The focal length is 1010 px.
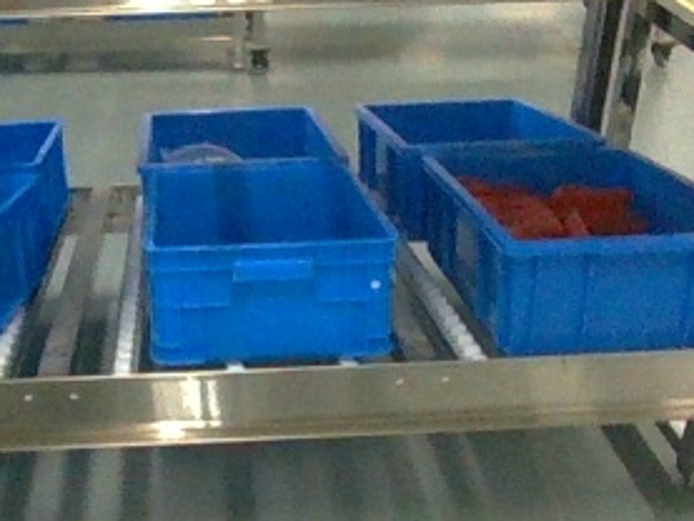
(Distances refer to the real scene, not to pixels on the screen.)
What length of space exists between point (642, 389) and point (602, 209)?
1.234 ft

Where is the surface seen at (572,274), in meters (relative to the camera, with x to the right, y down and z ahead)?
(0.279, 0.019, 1.309)

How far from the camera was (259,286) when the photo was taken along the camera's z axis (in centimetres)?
132.3

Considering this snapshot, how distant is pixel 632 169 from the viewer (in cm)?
166.6

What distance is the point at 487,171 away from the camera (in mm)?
1753

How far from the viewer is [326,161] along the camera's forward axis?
168.9 centimetres

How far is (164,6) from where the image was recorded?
39.22 inches

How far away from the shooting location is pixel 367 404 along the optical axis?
132.0cm

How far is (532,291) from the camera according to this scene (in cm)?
131.6

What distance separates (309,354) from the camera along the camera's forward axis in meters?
1.376

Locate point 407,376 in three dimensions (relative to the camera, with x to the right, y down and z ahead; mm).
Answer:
(75, 152, 1314)

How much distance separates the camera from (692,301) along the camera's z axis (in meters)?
1.346

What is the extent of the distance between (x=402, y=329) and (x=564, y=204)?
0.384 meters

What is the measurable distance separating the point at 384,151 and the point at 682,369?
0.738m

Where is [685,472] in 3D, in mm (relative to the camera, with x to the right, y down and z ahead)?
(536, 342, 1671)

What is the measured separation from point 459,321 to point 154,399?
0.463 meters
